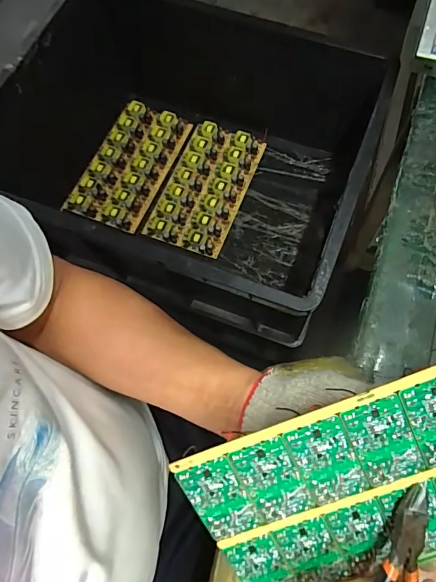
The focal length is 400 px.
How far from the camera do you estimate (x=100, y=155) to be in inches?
32.96

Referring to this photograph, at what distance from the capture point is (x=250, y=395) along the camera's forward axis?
32.7 centimetres

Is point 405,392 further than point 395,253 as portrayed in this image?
No

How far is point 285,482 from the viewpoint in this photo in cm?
26.5

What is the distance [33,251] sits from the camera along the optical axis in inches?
13.73

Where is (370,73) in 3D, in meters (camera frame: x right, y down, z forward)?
(0.253, -0.360, 0.628)

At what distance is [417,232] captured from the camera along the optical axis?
0.437m

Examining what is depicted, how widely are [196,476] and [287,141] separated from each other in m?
0.737

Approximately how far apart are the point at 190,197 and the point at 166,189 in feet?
0.164

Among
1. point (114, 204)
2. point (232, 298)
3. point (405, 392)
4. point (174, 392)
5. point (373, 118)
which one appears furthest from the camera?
point (114, 204)

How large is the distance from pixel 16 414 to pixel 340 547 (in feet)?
0.780

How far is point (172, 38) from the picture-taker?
0.678 m

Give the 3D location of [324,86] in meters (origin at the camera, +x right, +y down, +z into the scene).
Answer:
(0.189, -0.360, 0.679)

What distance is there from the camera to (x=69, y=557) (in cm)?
29.2

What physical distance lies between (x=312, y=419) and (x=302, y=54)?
60.2 cm

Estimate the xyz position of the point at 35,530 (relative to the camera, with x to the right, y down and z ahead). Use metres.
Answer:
(-0.118, 0.157, 0.291)

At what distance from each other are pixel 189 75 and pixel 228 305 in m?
0.426

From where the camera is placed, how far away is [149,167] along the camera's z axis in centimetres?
81.8

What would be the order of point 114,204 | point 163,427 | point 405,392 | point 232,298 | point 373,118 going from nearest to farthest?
1. point 405,392
2. point 163,427
3. point 373,118
4. point 232,298
5. point 114,204

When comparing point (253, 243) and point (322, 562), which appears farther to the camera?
point (253, 243)

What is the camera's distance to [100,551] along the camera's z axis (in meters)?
0.314

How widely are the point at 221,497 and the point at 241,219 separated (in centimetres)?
57.7

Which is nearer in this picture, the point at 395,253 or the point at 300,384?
the point at 300,384
